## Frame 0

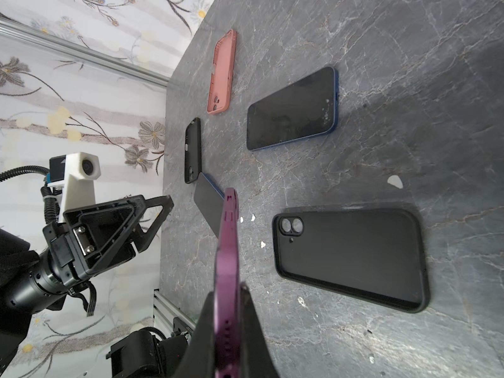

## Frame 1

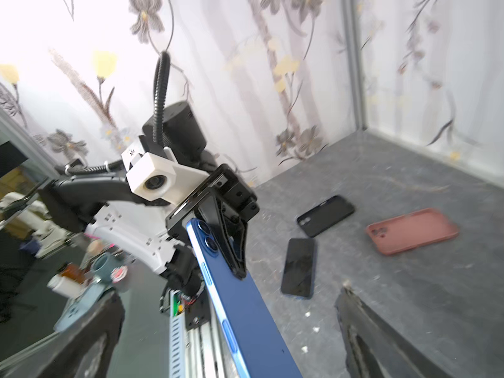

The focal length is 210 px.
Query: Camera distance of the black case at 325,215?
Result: about 0.609m
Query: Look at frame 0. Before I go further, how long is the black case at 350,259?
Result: about 0.152m
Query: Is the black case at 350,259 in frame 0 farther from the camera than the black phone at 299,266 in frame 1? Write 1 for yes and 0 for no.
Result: 0
